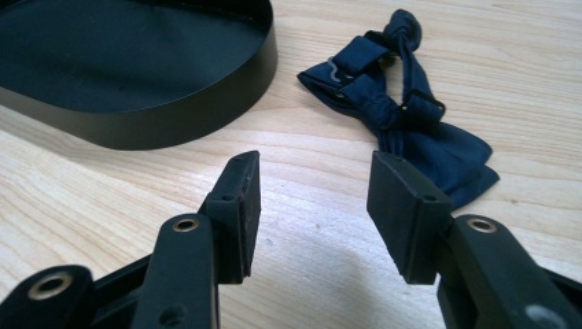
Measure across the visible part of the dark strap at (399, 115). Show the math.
Real size ≈ 10.4 cm
Opposite edges: (351, 40), (458, 206)
Size in pixels = √((458 − 351)² + (206 − 40)²) = 197 px
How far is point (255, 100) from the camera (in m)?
0.183
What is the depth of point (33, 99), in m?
0.154
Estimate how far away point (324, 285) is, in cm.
11.9
